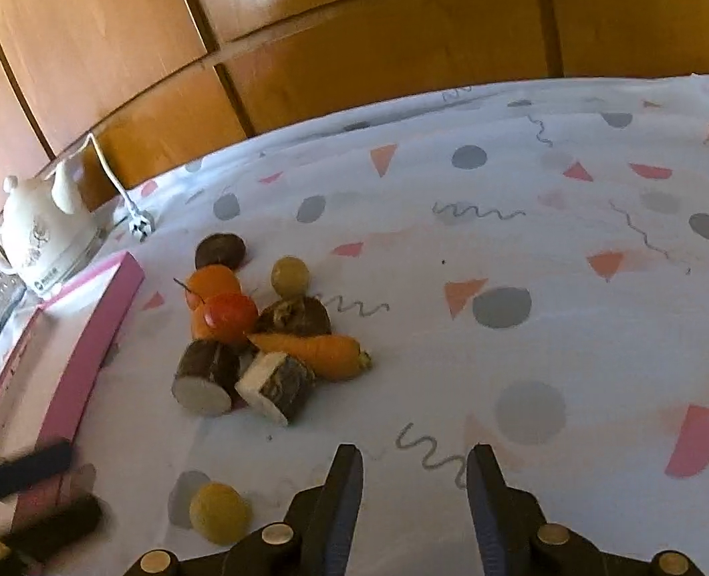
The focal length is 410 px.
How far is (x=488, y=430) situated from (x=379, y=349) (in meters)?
0.073

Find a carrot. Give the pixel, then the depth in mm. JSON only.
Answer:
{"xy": [315, 351], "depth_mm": 194}

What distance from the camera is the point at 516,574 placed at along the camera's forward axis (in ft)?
0.185

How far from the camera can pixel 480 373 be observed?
0.580 ft

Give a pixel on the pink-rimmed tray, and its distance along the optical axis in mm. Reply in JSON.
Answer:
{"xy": [88, 361], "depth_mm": 277}

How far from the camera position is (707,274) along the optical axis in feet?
0.552

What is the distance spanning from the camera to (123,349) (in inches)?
11.59

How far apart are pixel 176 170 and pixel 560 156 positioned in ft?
1.540

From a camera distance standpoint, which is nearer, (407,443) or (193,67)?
(407,443)

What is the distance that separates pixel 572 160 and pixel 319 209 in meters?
0.212

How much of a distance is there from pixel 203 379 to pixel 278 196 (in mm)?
220

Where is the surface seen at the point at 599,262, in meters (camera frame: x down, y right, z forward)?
(-0.018, 0.136, 0.202)

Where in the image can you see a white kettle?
(45, 244)

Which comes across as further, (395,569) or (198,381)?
(198,381)

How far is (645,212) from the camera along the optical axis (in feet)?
0.726

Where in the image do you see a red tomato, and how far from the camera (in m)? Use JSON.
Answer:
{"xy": [230, 311], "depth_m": 0.211}

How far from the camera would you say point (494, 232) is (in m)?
0.252

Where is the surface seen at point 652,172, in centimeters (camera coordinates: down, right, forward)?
(-10.0, 22.5, 25.1)

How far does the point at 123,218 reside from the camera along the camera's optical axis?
0.570 m

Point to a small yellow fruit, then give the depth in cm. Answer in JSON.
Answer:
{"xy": [218, 511], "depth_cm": 14.6}

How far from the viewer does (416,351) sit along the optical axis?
0.655ft

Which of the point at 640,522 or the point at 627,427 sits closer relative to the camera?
the point at 640,522
